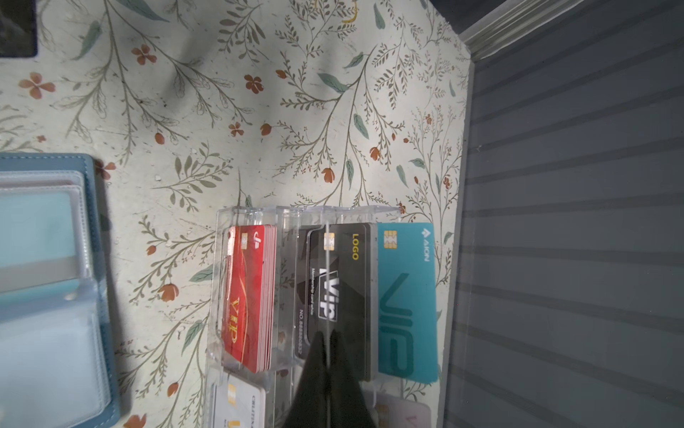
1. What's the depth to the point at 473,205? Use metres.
0.409 m
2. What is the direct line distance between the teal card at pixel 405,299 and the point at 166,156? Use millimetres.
192 mm
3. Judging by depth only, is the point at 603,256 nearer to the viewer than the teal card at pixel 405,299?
No
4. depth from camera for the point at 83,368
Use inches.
5.4 in
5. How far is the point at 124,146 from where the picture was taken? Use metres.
0.166 m
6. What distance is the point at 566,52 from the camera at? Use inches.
14.2 in
